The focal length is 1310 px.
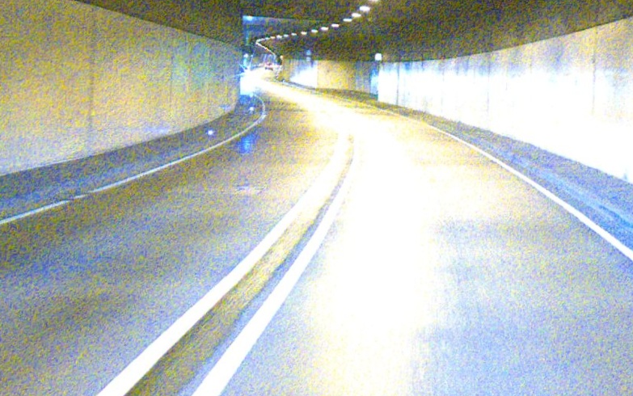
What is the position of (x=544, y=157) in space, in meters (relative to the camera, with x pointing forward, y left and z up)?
(27.91, -4.91, 0.81)

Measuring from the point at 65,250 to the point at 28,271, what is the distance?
1.69 m

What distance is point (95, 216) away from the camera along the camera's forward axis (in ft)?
53.4

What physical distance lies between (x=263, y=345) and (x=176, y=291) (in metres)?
2.41

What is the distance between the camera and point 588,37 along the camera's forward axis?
2595 cm

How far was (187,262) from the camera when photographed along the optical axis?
39.7ft

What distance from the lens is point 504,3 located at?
41.3 metres

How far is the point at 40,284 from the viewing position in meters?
10.7

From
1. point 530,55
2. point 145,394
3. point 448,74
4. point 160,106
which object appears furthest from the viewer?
point 448,74

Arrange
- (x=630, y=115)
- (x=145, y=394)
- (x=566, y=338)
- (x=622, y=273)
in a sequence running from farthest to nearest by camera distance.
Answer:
(x=630, y=115) → (x=622, y=273) → (x=566, y=338) → (x=145, y=394)

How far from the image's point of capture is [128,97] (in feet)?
94.6

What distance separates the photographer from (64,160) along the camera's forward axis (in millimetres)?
23325

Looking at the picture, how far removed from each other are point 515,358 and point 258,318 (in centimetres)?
206

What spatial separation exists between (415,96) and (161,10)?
4039 cm

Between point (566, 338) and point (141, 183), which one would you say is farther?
point (141, 183)

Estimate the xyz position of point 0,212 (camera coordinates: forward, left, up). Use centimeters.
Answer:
(1635, 376, -15)

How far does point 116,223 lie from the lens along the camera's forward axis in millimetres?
15257

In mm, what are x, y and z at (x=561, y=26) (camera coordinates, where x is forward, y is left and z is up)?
(30192, -5740, 3829)

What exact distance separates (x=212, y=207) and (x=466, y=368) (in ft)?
33.7

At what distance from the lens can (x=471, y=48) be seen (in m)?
50.9

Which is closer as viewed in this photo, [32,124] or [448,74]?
[32,124]

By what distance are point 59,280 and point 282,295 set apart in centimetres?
193

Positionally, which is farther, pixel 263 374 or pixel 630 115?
pixel 630 115
